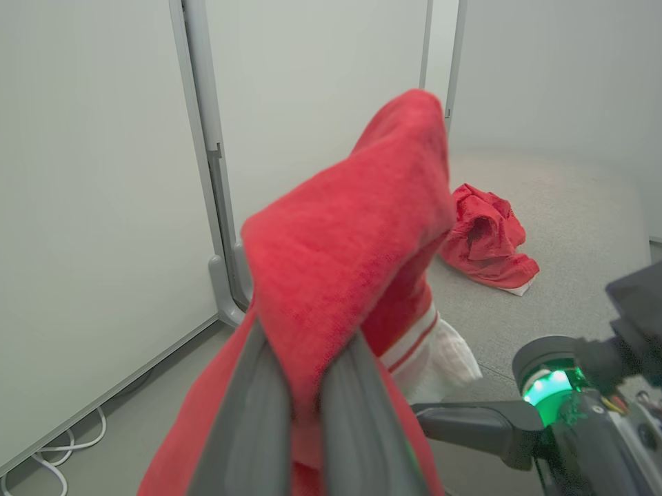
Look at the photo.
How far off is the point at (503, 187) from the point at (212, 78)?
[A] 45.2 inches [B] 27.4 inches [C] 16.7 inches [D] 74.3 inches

[B]

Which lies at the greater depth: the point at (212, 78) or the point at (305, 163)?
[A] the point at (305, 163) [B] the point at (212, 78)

[A]

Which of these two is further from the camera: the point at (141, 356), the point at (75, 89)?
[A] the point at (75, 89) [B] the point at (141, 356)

[B]

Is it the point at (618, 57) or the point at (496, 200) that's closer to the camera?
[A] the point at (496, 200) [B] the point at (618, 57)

[A]

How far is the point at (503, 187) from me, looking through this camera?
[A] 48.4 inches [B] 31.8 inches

[B]

